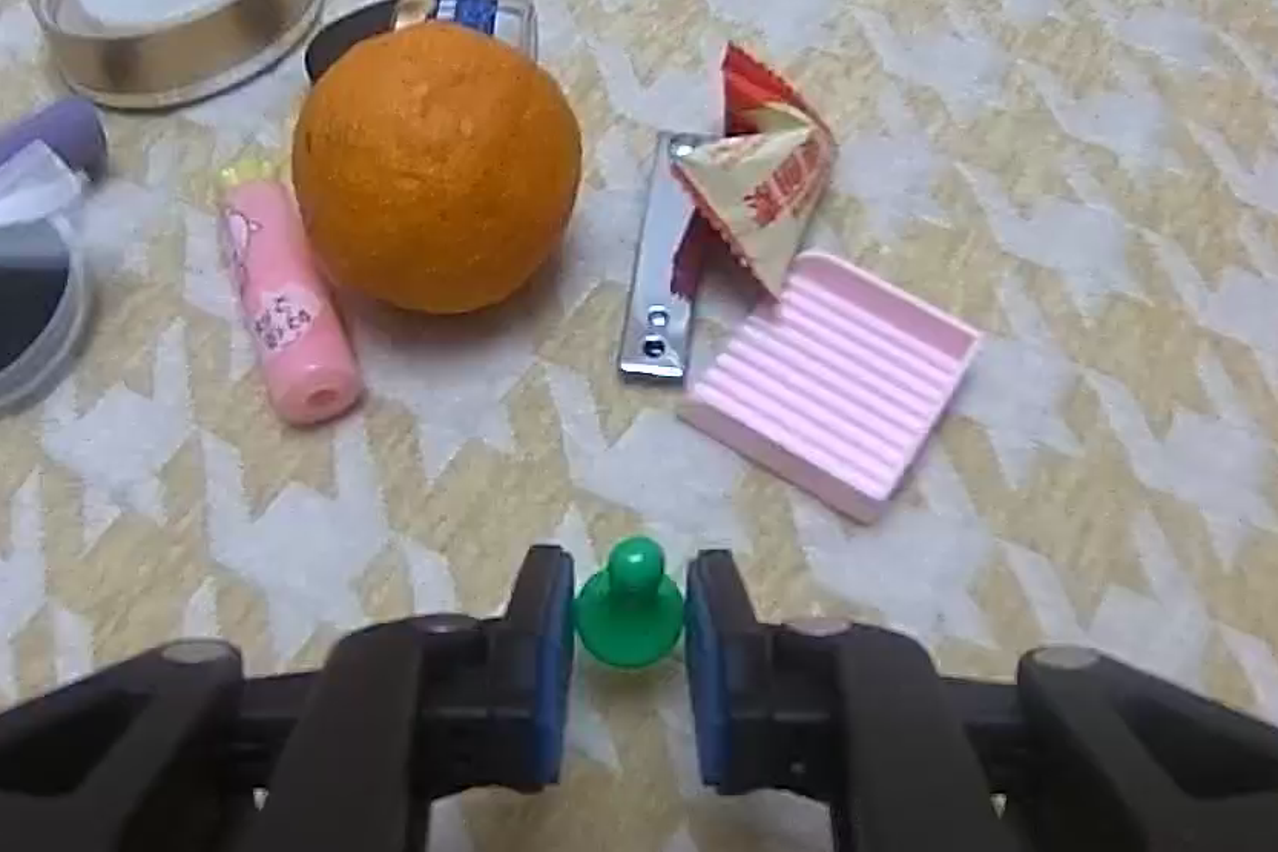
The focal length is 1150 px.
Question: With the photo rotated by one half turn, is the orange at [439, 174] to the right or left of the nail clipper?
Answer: right

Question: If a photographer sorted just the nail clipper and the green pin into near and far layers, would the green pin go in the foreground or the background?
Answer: the foreground

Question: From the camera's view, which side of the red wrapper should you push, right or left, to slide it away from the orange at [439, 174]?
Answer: left

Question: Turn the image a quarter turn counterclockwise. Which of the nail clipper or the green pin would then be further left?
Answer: the nail clipper

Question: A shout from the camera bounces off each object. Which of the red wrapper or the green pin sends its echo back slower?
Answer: the red wrapper

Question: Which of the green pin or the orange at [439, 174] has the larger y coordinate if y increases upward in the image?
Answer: the orange

